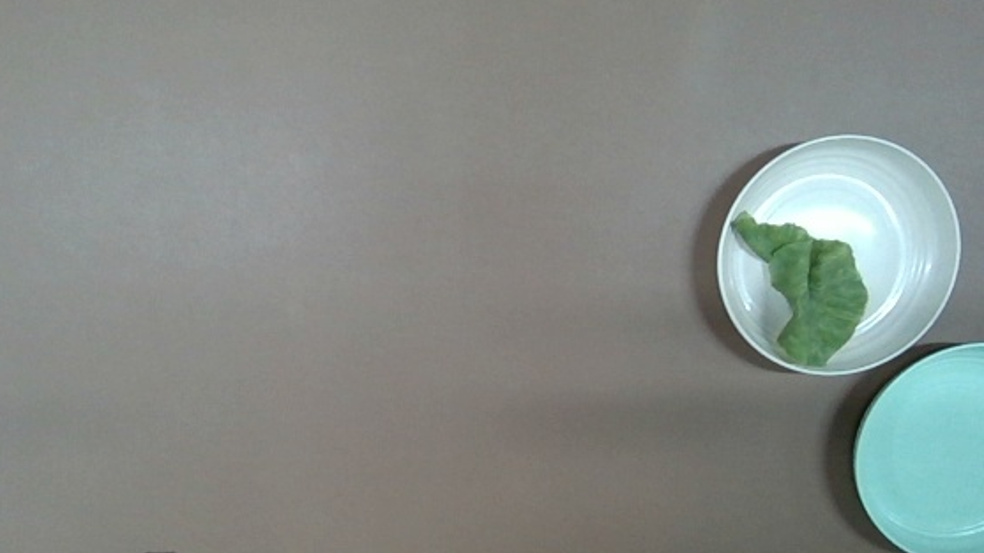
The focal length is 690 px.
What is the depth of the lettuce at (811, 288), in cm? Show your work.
Physical span: about 11.8 cm
Edge pixels: (786, 223), (836, 351)
Apparent span = sqrt((836 - 786)^2 + (351 - 223)^2) = 137 px
Distance from the camera = focal length * physical span / apparent span = 690 * 11.8 / 137 = 59.4 cm
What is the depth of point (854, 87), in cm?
56.7
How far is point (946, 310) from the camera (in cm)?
59.2
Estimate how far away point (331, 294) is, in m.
0.60
